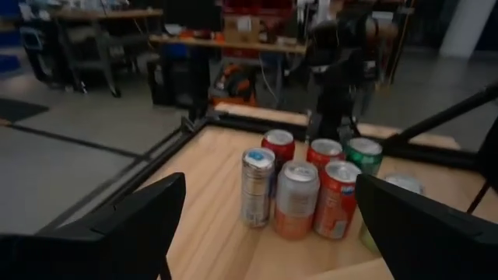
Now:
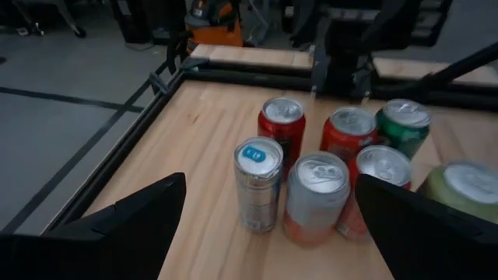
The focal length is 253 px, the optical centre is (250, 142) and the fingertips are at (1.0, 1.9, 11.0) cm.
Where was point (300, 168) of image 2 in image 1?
[286, 169]
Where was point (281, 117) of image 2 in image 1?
[277, 141]
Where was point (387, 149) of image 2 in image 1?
[346, 163]
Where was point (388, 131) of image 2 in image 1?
[353, 158]
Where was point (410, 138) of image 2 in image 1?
[367, 162]
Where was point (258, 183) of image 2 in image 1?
[257, 173]
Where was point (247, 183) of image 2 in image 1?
[249, 173]
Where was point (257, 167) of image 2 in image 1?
[257, 163]
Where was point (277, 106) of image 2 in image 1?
[275, 135]
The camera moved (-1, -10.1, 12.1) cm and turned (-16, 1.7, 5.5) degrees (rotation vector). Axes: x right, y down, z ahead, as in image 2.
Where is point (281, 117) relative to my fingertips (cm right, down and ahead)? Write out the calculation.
Same point in image 1: (277, 141)
Lens distortion: small
Without the rotation = (277, 141) rotated by (16, -1.7, -5.5) degrees = (267, 66)
Parallax in y = 66 - 117 = -51 px
Pixels from centre = 66 - 142 = -76 px
Depth = (focal length * move down - pixels from centre * move ahead) / parallax = (253 * (-10.1) - (-76) * 12.1) / (-51) = (-2555.3 - (-919.6)) / (-51) = -1635.7 / (-51) = 32.1 cm
Right of the camera = (x - centre x) * depth / focal length = (281 - 250) * 32.1 / 253 = 3.9 cm
Down from the camera = (y - centre y) * depth / focal length = (117 - 142) * 32.1 / 253 = -3.2 cm
From the fingertips = (right, down, depth) - fingertips = (3.9, -3.2, 32.1) - (1.0, 1.9, 11.0) = (2.9, -5.1, 21.1) cm
Between the fingers? no
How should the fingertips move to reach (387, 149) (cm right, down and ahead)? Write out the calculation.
Same point in image 1: (346, 163)
Lens distortion: small
Without the rotation = (346, 163) rotated by (16, -1.7, -5.5) degrees = (338, 83)
Parallax in y = 83 - 149 = -66 px
Pixels from centre = 83 - 142 = -59 px
Depth = (focal length * move down - pixels from centre * move ahead) / parallax = (253 * (-10.1) - (-59) * 12.1) / (-66) = (-2555.3 - (-713.9)) / (-66) = -1841.4 / (-66) = 27.9 cm
Right of the camera = (x - centre x) * depth / focal length = (387 - 250) * 27.9 / 253 = 15.1 cm
Down from the camera = (y - centre y) * depth / focal length = (149 - 142) * 27.9 / 253 = 0.8 cm
From the fingertips = (right, down, depth) - fingertips = (15.1, 0.8, 27.9) - (1.0, 1.9, 11.0) = (14.1, -1.1, 16.9) cm
Between the fingers? no
